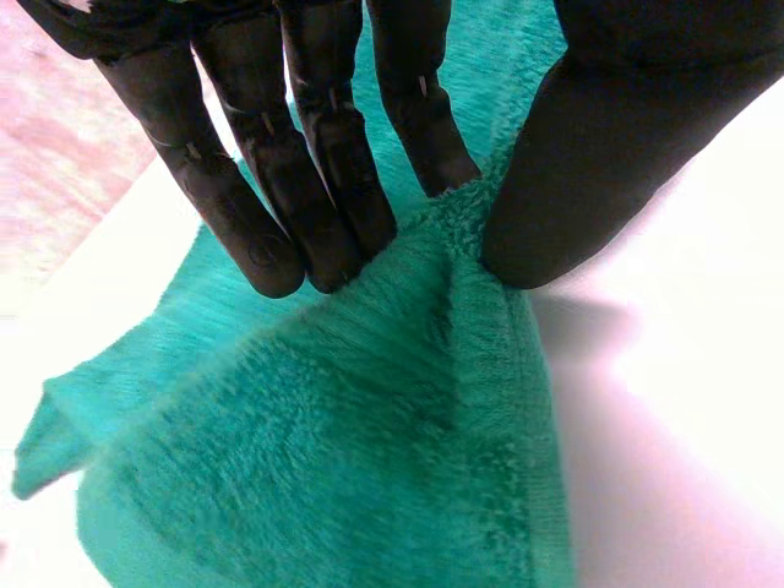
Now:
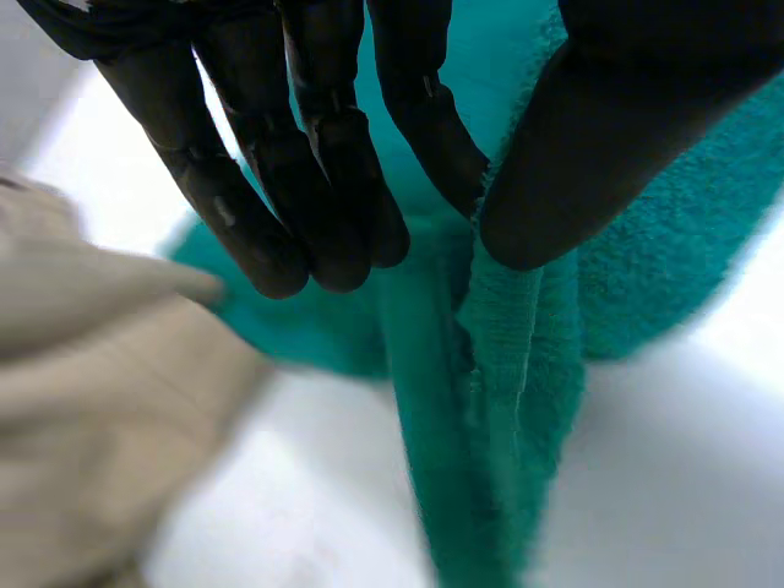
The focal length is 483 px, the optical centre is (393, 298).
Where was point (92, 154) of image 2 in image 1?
[8, 384]
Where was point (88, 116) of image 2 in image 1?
[26, 339]
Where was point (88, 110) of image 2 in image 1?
[29, 332]
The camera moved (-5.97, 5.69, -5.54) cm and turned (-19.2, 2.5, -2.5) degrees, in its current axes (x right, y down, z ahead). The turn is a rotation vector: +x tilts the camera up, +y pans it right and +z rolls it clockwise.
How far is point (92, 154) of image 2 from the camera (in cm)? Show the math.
Match in image 1: (8, 384)
Lens distortion: small
With the camera's turn undone = (8, 384) rotated by (19.2, -2.5, 2.5) degrees = (-29, 203)
Shift in x = -29 - 92 = -121 px
Pixels from centre = -29 - 393 = -422 px
Depth = (focal length * move right - pixels from centre * move ahead) / shift = (483 * (-5.97) - (-422) * (-5.54)) / (-121) = (-2883.51 - 2337.88) / (-121) = -5221.39 / (-121) = 43.2 cm
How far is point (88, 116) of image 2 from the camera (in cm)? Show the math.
Match in image 1: (26, 339)
Lens distortion: small
With the camera's turn undone = (26, 339) rotated by (19.2, -2.5, 2.5) degrees = (-20, 155)
Shift in x = -20 - 88 = -108 px
Pixels from centre = -20 - 393 = -413 px
Depth = (focal length * move right - pixels from centre * move ahead) / shift = (483 * (-5.97) - (-413) * (-5.54)) / (-108) = (-2883.51 - 2288.02) / (-108) = -5171.53 / (-108) = 47.9 cm
